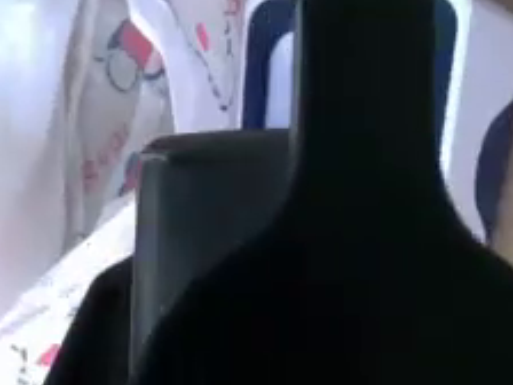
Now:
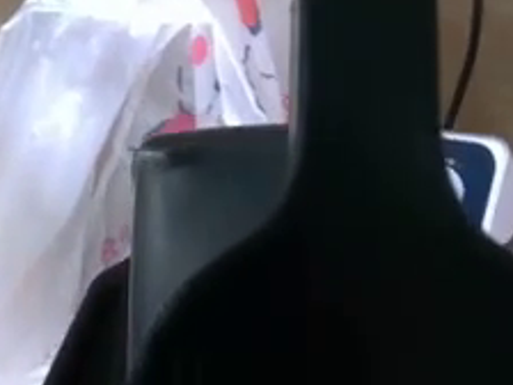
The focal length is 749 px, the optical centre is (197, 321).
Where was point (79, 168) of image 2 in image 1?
[46, 88]
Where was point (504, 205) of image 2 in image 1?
[487, 66]
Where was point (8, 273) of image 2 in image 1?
out of view
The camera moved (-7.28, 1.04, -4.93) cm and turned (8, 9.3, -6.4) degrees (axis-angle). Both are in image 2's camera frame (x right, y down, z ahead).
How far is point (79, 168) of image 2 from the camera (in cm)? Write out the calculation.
Match in image 1: (46, 88)
Lens distortion: small
Corrected for the turn = (46, 88) rotated by (-8, -9.3, 6.4) degrees = (-56, 169)
Shift in x = -56 - 79 = -135 px
Pixels from centre = -56 - 197 = -253 px
Depth = (focal length · move right - pixels from centre · move ahead) / shift = (749 · (-7.28) - (-253) · (-4.93)) / (-135) = (-5452.72 - 1247.29) / (-135) = -6700.01 / (-135) = 49.6 cm
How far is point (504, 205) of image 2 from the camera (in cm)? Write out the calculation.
Match in image 1: (487, 66)
Lens distortion: small
Corrected for the turn = (487, 66) rotated by (-8, -9.3, 6.4) degrees = (366, 212)
Shift in x = 366 - 504 = -138 px
Pixels from centre = 366 - 197 = 169 px
Depth = (focal length · move right - pixels from centre · move ahead) / shift = (749 · (-7.28) - 169 · (-4.93)) / (-138) = (-5452.72 - (-833.17)) / (-138) = -4619.55 / (-138) = 33.5 cm
